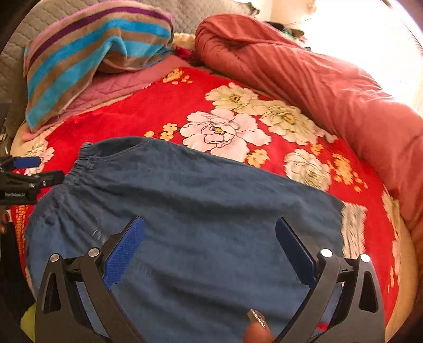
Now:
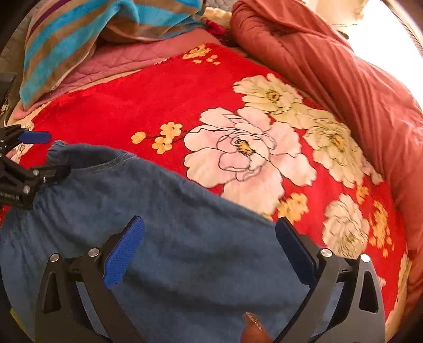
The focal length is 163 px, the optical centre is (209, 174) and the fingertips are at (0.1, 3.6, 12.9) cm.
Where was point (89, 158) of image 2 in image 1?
[121, 145]
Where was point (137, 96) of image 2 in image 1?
[138, 111]
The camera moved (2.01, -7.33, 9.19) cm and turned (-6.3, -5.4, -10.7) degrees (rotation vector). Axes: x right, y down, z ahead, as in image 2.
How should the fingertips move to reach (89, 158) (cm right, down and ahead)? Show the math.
In image 1: (121, 145)
Lens distortion: too large to triangulate
Estimated depth ≈ 12.9 cm
Right of the camera ≈ -12.0 cm
Down from the camera ≈ -1.6 cm
From the fingertips = (right, down, depth) − fingertips = (-12.0, -1.6, 12.9) − (0.1, 3.6, 12.9) = (-12.1, -5.2, 0.0) cm
Would the fingertips close on that exact spot? no
